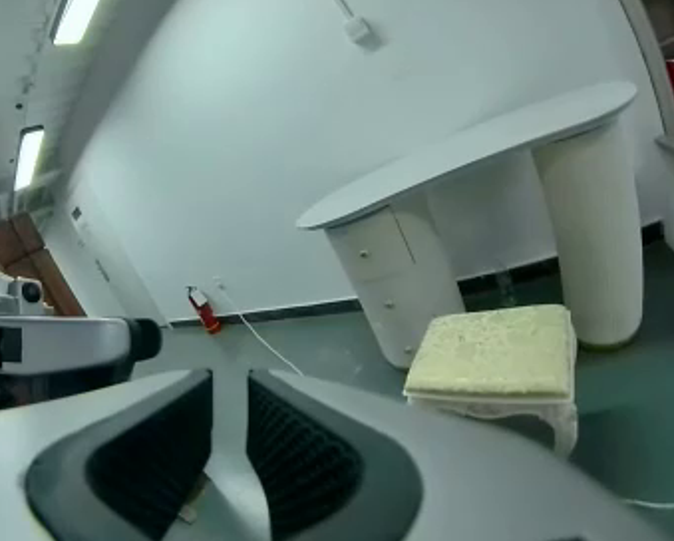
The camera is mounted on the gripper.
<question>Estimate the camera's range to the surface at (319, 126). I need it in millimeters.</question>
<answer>1305 mm</answer>
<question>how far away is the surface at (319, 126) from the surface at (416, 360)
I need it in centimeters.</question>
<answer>105.4 cm</answer>
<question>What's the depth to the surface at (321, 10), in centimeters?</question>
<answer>102.1 cm</answer>
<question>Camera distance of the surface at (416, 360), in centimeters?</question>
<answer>76.9 cm</answer>
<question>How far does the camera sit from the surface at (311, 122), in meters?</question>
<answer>1.302 m</answer>
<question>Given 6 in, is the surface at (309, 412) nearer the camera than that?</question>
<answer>Yep</answer>
